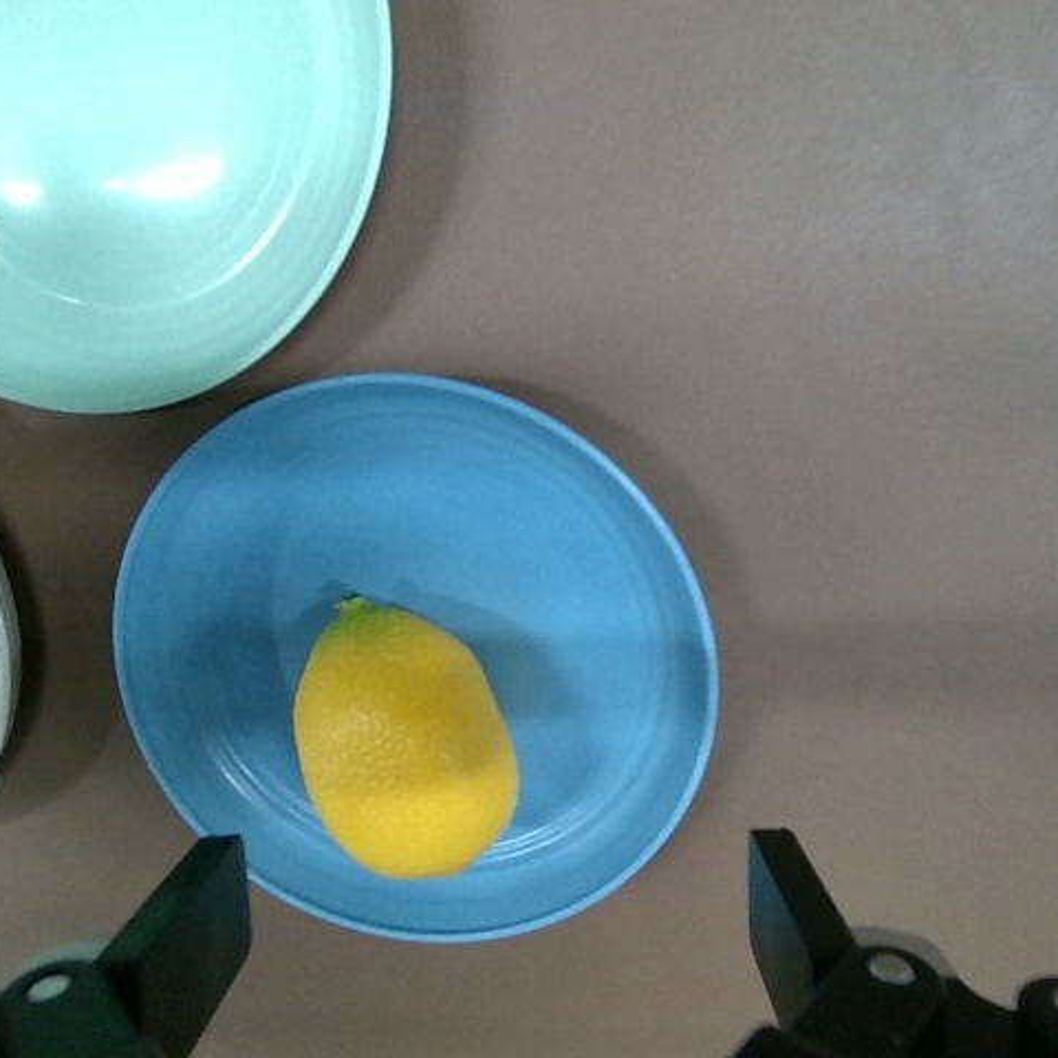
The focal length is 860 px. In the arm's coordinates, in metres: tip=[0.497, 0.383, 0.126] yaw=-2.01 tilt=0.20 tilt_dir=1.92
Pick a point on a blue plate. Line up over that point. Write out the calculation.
Blue plate: at (435, 497)
Spot straight below the gripper: (569, 627)
Error right in the picture ≈ -0.042 m
Error up in the picture ≈ 0.042 m
Picture right, in the arm's axes = (cos(yaw), sin(yaw)) = (cos(-2.01), sin(-2.01)) = (-0.425, -0.905)
Picture up, in the arm's axes = (-sin(yaw), cos(yaw)) = (0.905, -0.425)
Move = error right × picture right + error up × picture up = -0.042 × (-0.425, -0.905) + 0.042 × (0.905, -0.425) = (0.056, 0.020) m
Goal = tip + move = (0.497, 0.383) + (0.056, 0.020) = (0.553, 0.403) m
Distance to move = √(0.056² + 0.020²) = 0.059 m
Lined up to begin with (within 0.02 m)? 0.059 ≥ 0.02, so no
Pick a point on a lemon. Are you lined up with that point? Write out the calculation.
Lemon: at (406, 754)
Spot straight below the gripper: (569, 627)
Error right in the picture ≈ -0.039 m
Error up in the picture ≈ -0.020 m
Picture right, in the arm's axes = (cos(yaw), sin(yaw)) = (cos(-2.01), sin(-2.01)) = (-0.425, -0.905)
Picture up, in the arm's axes = (-sin(yaw), cos(yaw)) = (0.905, -0.425)
Move = error right × picture right + error up × picture up = -0.039 × (-0.425, -0.905) + (-0.020) × (0.905, -0.425) = (-0.002, 0.044) m
Goal = tip + move = (0.497, 0.383) + (-0.002, 0.044) = (0.495, 0.427) m
Distance to move = √((-0.002)² + 0.044²) = 0.044 m
Lined up (within 0.02 m)? 0.044 ≥ 0.02, so no
